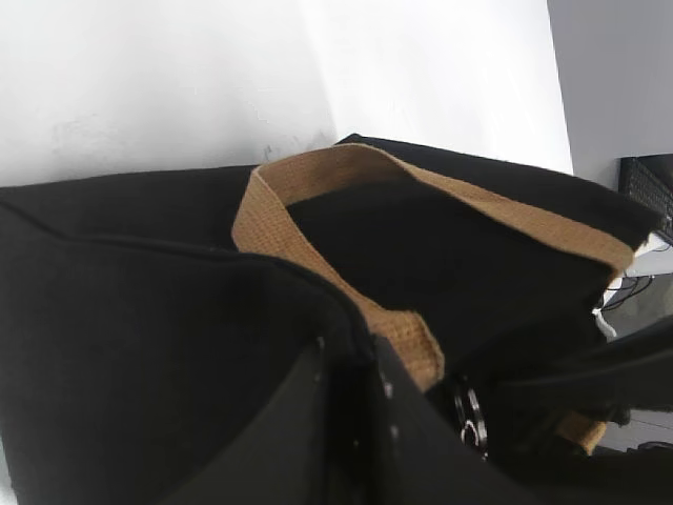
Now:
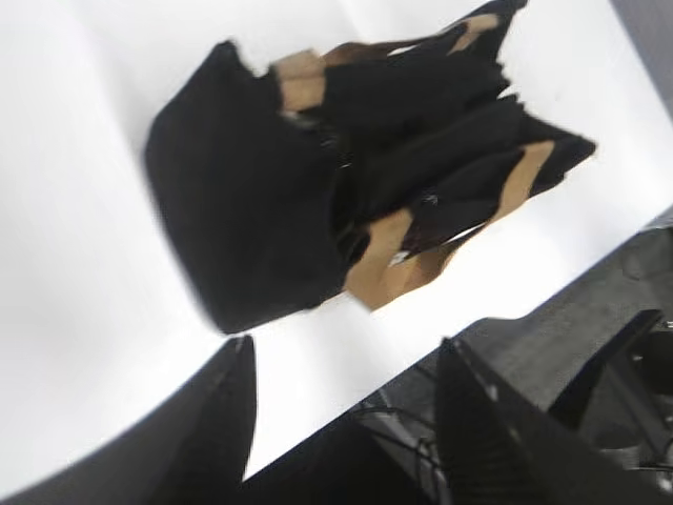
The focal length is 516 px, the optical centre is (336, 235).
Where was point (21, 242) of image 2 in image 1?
out of view
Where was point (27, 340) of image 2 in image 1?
out of view
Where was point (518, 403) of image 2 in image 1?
on the gripper
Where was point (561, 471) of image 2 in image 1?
on the gripper
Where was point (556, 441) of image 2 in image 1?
on the gripper
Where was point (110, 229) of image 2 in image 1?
out of view
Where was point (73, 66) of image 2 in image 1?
out of view
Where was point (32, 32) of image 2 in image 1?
out of view
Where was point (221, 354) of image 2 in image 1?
on the gripper
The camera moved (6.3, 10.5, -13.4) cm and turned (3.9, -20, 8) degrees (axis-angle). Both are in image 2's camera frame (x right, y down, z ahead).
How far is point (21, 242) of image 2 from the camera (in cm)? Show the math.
In image 1: out of view, so can't triangulate
Estimated depth ≈ 31.3 cm
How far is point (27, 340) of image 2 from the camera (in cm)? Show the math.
In image 1: out of view, so can't triangulate
Estimated depth ≈ 30.6 cm
